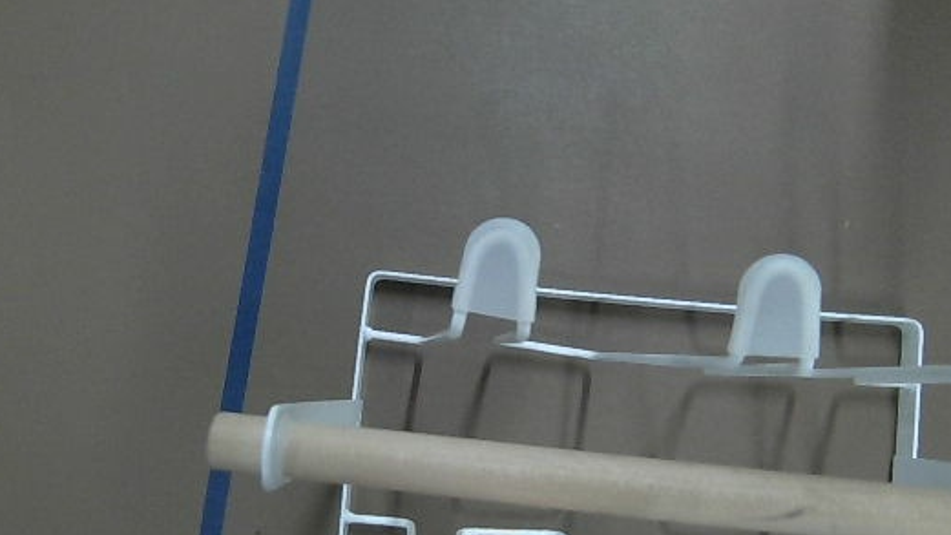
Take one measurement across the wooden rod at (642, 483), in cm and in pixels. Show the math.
Physical size ~ 1.4 cm
Opposite edges: (639, 518), (645, 458)
Apparent size = sqrt((645 - 639)**2 + (518 - 458)**2) = 60 px
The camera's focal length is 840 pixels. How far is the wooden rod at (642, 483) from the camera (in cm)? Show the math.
Depth = focal length * physical size / apparent size = 840 * 1.4 / 60 = 19.6 cm
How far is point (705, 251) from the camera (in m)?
0.361
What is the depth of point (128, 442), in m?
0.372
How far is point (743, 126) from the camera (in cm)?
36.4
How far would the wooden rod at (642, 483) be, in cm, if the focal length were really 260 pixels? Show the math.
Depth = focal length * physical size / apparent size = 260 * 1.4 / 60 = 6.1 cm
